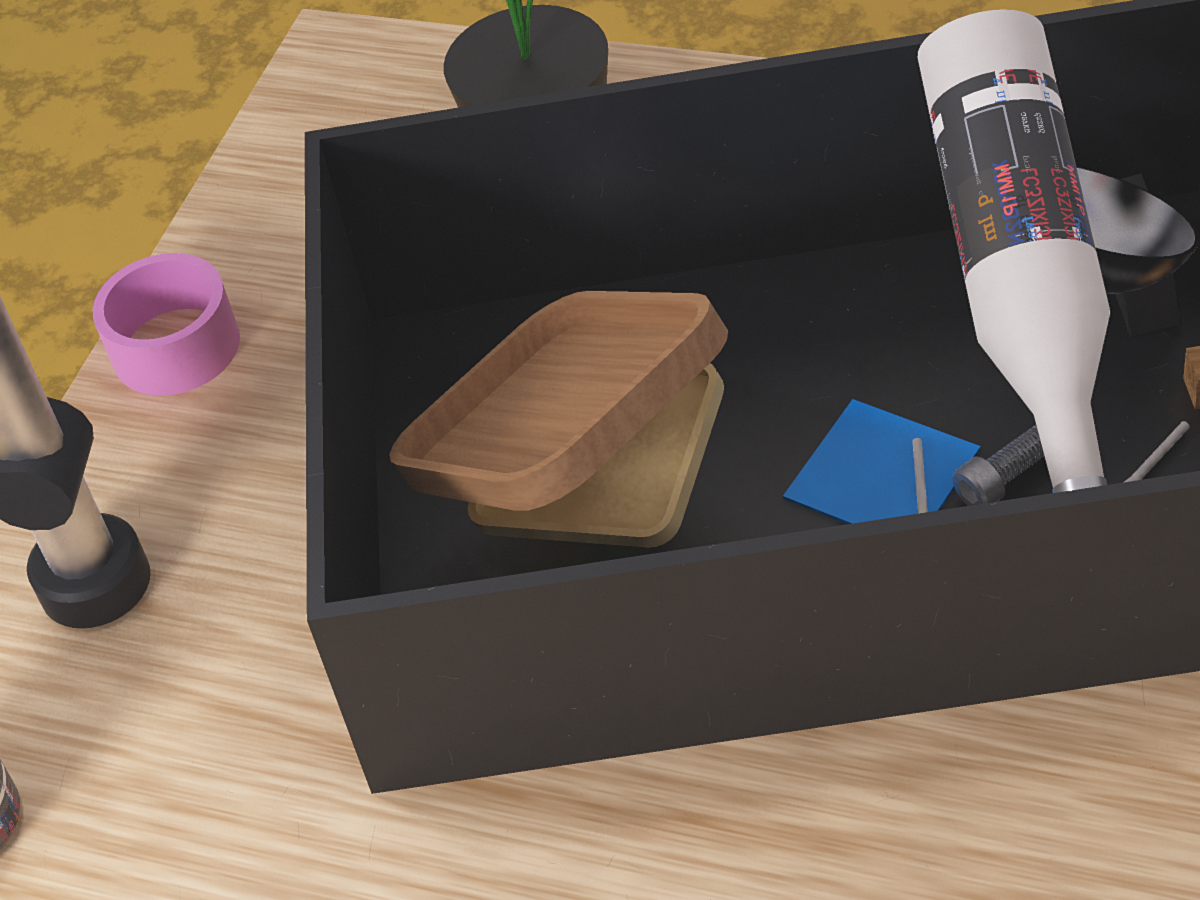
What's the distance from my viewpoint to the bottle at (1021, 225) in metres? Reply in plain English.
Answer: From where the picture was taken, the bottle at (1021, 225) is about 1.28 m away.
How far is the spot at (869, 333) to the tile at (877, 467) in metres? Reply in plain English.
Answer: The straight-line distance between the spot at (869, 333) and the tile at (877, 467) is 0.12 m.
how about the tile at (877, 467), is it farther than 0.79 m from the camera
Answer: yes
